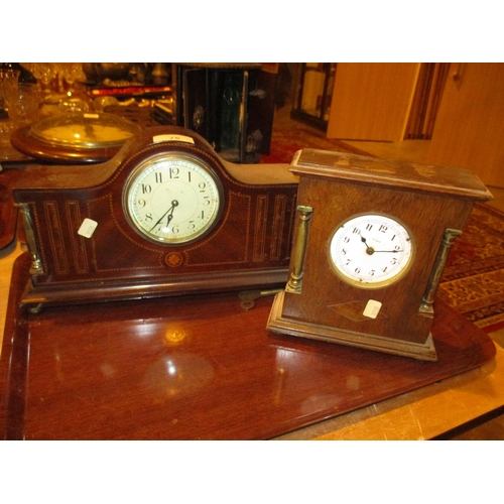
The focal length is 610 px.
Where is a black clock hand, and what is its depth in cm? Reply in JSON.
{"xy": [166, 214], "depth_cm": 59.9}
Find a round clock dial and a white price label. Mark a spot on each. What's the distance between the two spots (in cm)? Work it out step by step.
Round clock dial: at (172, 199), depth ≈ 59.2 cm
White price label: at (172, 138), depth ≈ 57.5 cm
Difference across the image ≈ 5.5 cm
Depth difference = 59.2 - 57.5 = 1.7 cm
Total distance = √(difference across the image² + depth difference²) = √(5.5² + 1.7²) = 5.8 cm
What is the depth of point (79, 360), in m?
0.559
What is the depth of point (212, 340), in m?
0.591
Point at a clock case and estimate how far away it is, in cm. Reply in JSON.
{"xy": [136, 255], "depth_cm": 61.6}
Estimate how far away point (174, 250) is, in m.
0.622
